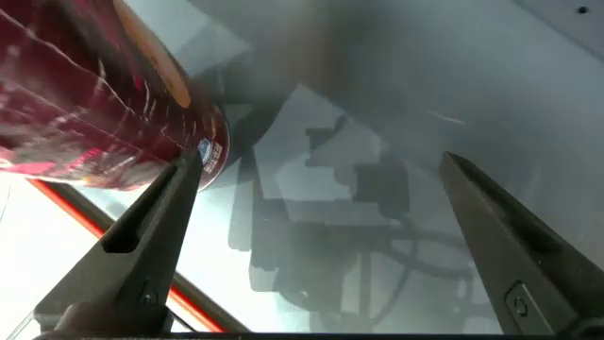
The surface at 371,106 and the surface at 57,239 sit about twenty-three centimetres from each other.
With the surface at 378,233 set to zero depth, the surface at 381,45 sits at three centimetres.
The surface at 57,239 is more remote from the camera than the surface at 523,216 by eleven centimetres.
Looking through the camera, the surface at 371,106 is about twenty-three centimetres away.
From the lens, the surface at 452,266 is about twenty centimetres away.
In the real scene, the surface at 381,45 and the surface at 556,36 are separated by thirteen centimetres, point to point.
